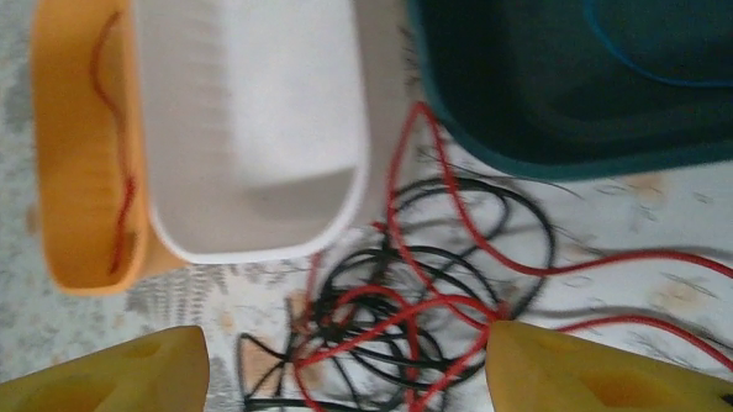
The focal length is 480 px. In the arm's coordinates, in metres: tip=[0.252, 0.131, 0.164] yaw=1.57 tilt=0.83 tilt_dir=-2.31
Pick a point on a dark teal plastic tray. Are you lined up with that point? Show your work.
Dark teal plastic tray: pixel (528, 91)
Spot straight below the gripper: (557, 265)
Gap right in the picture ~ -0.006 m
Gap up in the picture ~ 0.075 m
Picture right, in the arm's axes = (cos(yaw), sin(yaw)) = (cos(1.57), sin(1.57)) = (0.001, 1.000)
Picture up, in the arm's axes = (-sin(yaw), cos(yaw)) = (-1.000, 0.001)
Move = gap right * picture right + gap up * picture up = -0.006 * (0.001, 1.000) + 0.075 * (-1.000, 0.001) = (-0.075, -0.006) m
Goal = tip + move = (0.252, 0.131) + (-0.075, -0.006) = (0.177, 0.125) m
Length of the move = sqrt((-0.075)**2 + (-0.006)**2) = 0.075 m
Lined up (within 0.02 m)? 0.075 >= 0.02, so no
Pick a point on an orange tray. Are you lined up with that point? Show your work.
Orange tray: pixel (82, 24)
Spot straight below the gripper: (557, 265)
Gap right in the picture ~ -0.361 m
Gap up in the picture ~ 0.187 m
Picture right, in the arm's axes = (cos(yaw), sin(yaw)) = (cos(1.57), sin(1.57)) = (0.001, 1.000)
Picture up, in the arm's axes = (-sin(yaw), cos(yaw)) = (-1.000, 0.001)
Move = gap right * picture right + gap up * picture up = -0.361 * (0.001, 1.000) + 0.187 * (-1.000, 0.001) = (-0.187, -0.361) m
Goal = tip + move = (0.252, 0.131) + (-0.187, -0.361) = (0.065, -0.230) m
Length of the move = sqrt((-0.187)**2 + (-0.361)**2) = 0.407 m
Lined up (within 0.02 m)? 0.407 >= 0.02, so no
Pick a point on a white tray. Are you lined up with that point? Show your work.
White tray: pixel (273, 96)
Spot straight below the gripper: (557, 265)
Gap right in the picture ~ -0.166 m
Gap up in the picture ~ 0.098 m
Picture right, in the arm's axes = (cos(yaw), sin(yaw)) = (cos(1.57), sin(1.57)) = (0.001, 1.000)
Picture up, in the arm's axes = (-sin(yaw), cos(yaw)) = (-1.000, 0.001)
Move = gap right * picture right + gap up * picture up = -0.166 * (0.001, 1.000) + 0.098 * (-1.000, 0.001) = (-0.098, -0.166) m
Goal = tip + move = (0.252, 0.131) + (-0.098, -0.166) = (0.154, -0.035) m
Length of the move = sqrt((-0.098)**2 + (-0.166)**2) = 0.193 m
Lined up (within 0.02 m)? 0.193 >= 0.02, so no
